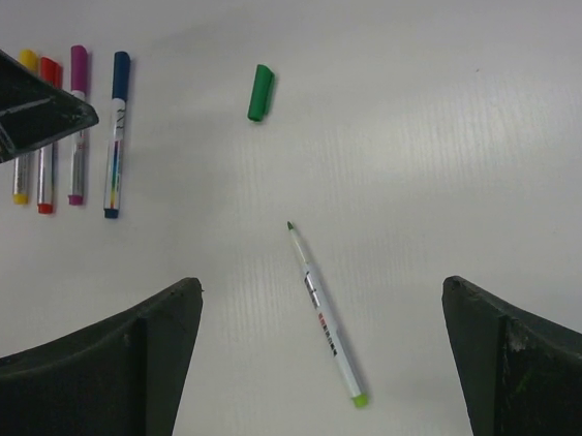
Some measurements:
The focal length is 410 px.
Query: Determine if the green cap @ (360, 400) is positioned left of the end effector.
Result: no
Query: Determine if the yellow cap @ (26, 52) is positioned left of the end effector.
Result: yes
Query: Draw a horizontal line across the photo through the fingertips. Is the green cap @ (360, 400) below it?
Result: yes
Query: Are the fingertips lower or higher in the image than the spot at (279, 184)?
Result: lower
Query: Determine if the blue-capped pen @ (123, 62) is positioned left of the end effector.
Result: yes
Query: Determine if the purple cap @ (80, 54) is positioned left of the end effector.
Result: yes
